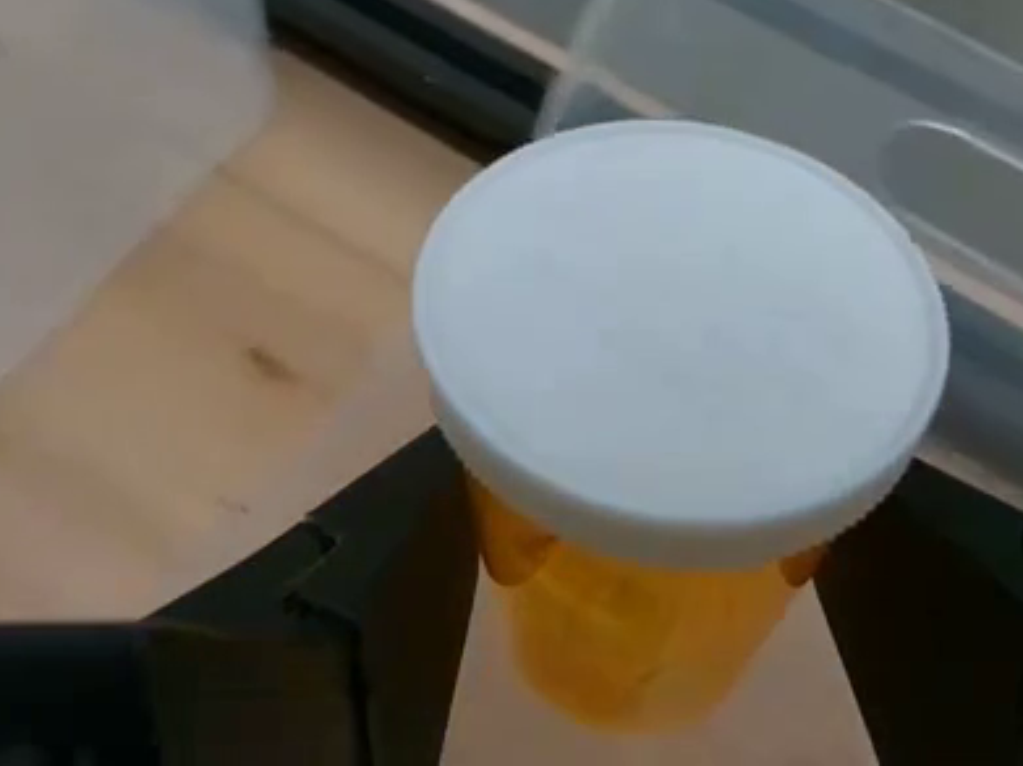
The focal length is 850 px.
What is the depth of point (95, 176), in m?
0.186
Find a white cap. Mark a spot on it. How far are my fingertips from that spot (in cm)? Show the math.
Where the fingertips would meet: at (652, 446), depth ≈ 10.9 cm
White cap: at (684, 322), depth ≈ 7.0 cm
Forward = object depth - fingertip depth = 7.0 - 10.9 = -3.9 cm
Right of the fingertips ≈ -0.1 cm
Down from the fingertips ≈ -1.7 cm
Straight-line distance = √(forward² + right² + down²) = √((-3.9)² + (-0.1)² + (-1.7)²) = 4.3 cm
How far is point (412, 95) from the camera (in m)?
0.192
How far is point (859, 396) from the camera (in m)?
0.066
